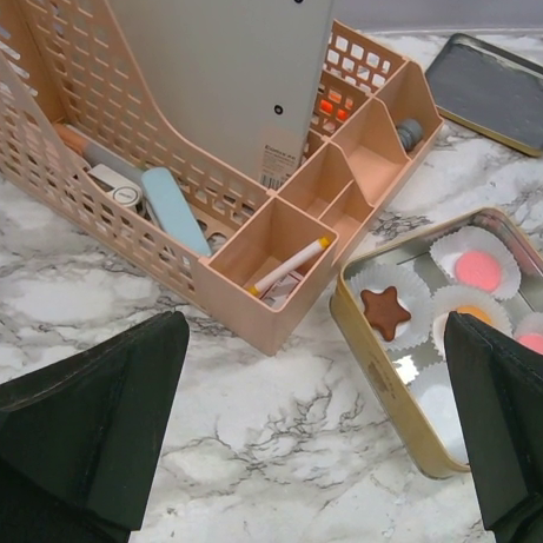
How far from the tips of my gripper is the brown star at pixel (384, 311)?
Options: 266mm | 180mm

266mm

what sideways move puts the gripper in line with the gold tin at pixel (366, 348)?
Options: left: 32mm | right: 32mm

right: 32mm

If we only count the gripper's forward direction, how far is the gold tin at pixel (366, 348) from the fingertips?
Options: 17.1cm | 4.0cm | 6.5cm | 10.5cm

10.5cm

